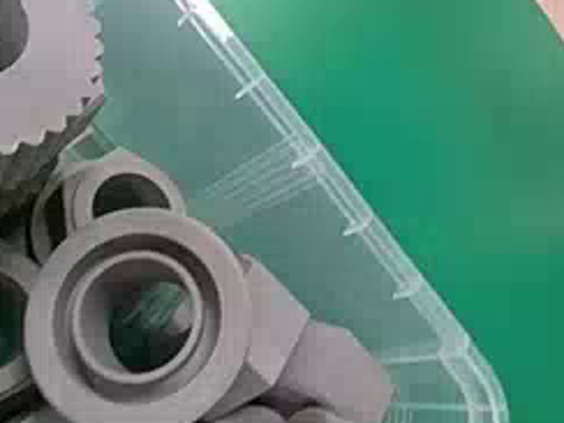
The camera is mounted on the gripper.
Point (486, 58) is less than 21 inches from camera, true? Yes or no?
no
Point (391, 77) is less than 10 inches from camera, true? Yes or no?
no
Point (364, 63) is less than 46 inches from camera, true? Yes or no?
yes
Point (451, 241) is less than 10 inches from camera, true? Yes or no?
no
Point (470, 102) is less than 50 inches from camera, true? Yes or no?
yes
